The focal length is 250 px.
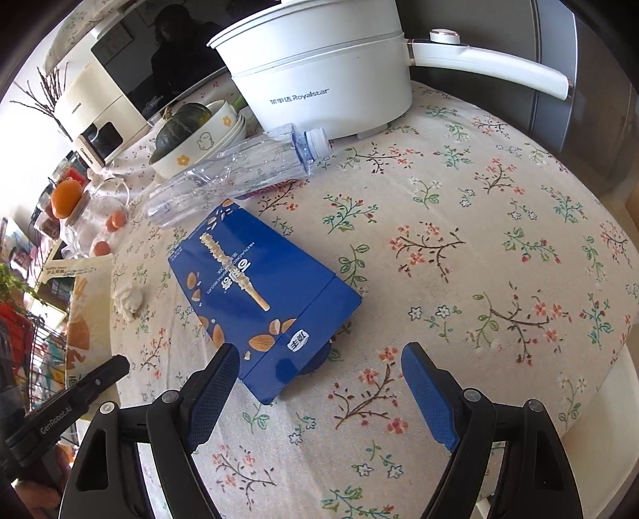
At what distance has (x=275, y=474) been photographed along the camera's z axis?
0.407 ft

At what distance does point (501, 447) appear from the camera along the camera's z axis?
8.9cm

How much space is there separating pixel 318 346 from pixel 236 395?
0.084 metres

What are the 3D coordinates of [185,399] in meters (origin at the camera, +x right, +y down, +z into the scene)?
(-0.047, 0.041, 0.069)

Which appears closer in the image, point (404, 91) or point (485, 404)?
point (485, 404)

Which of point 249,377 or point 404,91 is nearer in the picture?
point 249,377

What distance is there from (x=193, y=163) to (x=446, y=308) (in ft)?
1.073

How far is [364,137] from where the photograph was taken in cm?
24.8

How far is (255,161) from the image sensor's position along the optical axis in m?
0.213

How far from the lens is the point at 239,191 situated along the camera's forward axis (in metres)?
0.230

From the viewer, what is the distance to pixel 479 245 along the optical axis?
152 mm

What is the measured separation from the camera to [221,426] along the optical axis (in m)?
0.151

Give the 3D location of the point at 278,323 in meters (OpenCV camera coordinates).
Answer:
(-0.025, 0.025, 0.144)

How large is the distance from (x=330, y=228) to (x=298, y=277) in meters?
0.067

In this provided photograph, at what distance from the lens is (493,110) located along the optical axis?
0.263 m

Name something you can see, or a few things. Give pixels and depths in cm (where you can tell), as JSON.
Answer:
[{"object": "white Royalstar pot", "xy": [320, 72], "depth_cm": 16.8}, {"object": "empty clear plastic bottle", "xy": [240, 172]}]

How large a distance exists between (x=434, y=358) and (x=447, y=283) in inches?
2.01

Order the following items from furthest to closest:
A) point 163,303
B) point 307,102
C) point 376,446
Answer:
1. point 163,303
2. point 307,102
3. point 376,446
